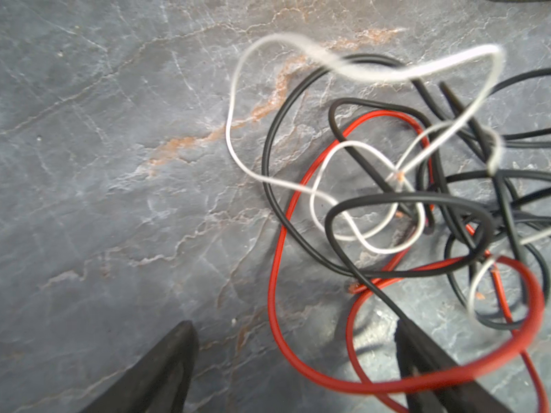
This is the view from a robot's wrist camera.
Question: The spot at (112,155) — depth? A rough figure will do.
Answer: 11 centimetres

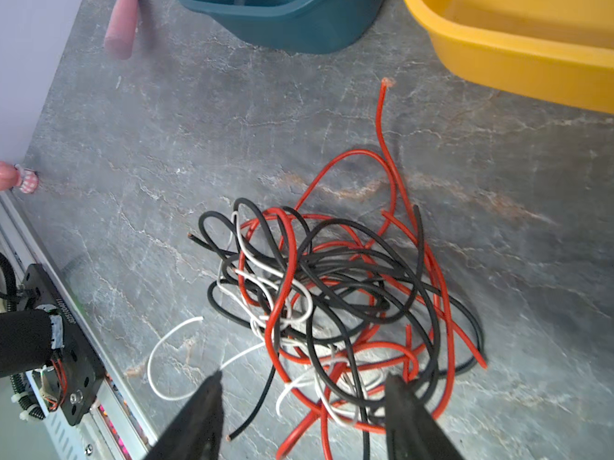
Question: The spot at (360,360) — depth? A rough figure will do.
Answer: 20 centimetres

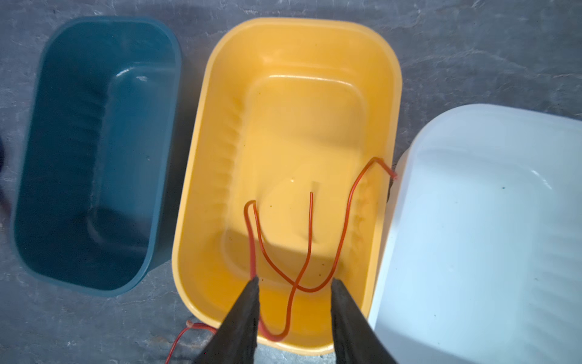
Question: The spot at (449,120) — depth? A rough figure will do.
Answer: 15 centimetres

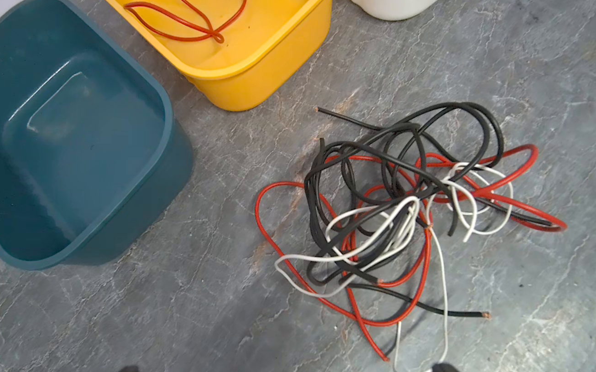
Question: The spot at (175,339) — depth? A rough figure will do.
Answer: 23 centimetres

